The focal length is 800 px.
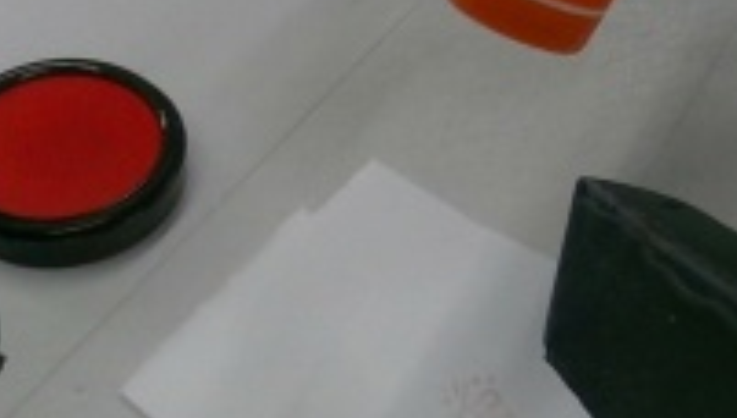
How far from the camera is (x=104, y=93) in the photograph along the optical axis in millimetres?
225

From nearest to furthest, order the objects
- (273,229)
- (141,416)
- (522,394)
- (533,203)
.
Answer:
(141,416)
(522,394)
(273,229)
(533,203)

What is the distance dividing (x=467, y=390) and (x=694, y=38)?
6.56 inches

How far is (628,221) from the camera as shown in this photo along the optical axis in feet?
0.283

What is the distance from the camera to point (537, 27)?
138 mm

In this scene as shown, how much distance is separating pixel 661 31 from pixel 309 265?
0.160m

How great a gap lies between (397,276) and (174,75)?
10.0cm

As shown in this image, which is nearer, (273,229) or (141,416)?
(141,416)

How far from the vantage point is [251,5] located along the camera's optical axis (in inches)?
11.01

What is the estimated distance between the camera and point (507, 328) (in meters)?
0.207

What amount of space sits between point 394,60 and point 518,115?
0.043 m

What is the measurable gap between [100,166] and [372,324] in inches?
3.26

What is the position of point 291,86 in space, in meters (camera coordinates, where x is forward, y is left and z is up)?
(0.256, 0.025, 0.038)

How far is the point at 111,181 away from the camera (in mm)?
203

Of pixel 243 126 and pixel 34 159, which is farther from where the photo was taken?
pixel 243 126

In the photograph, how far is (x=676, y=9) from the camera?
307 millimetres

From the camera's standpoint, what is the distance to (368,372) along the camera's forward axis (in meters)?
0.192

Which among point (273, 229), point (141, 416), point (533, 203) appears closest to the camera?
point (141, 416)

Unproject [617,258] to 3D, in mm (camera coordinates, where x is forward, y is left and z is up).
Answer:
(86, -25, -5)

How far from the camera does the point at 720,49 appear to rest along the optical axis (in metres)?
0.296

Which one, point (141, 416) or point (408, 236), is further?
point (408, 236)

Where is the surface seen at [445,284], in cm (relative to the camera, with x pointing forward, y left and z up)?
(21.3, -1.9, -2.0)

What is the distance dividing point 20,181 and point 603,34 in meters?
0.198
